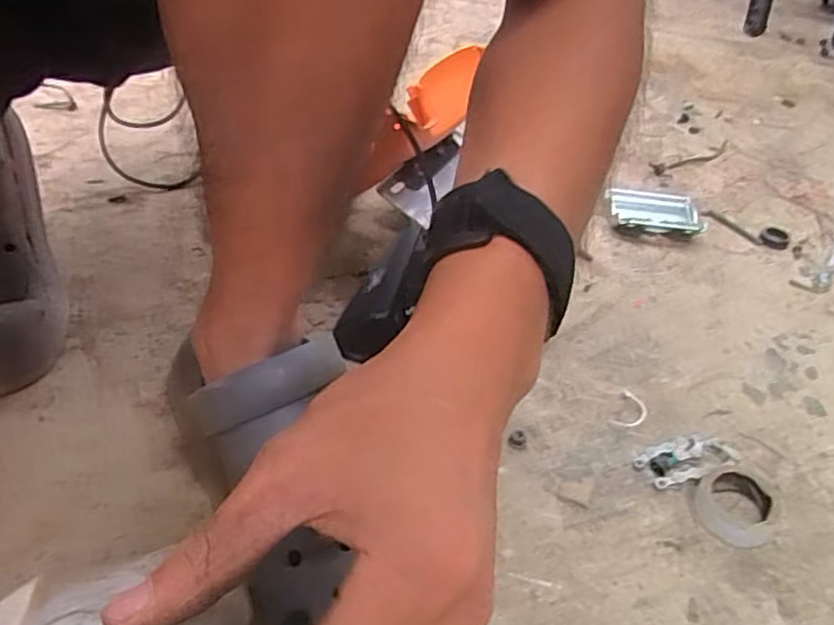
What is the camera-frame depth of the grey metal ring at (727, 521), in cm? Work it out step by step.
Opposite edges: (691, 506), (773, 506)
True size across the line of sight ≈ 5.0 cm
Size in the image = 773 - 691 = 82 px
Focal length ≈ 650 px
Distance from the camera = focal length · true size / size in the image = 650 · 5.0 / 82 = 39.6 cm
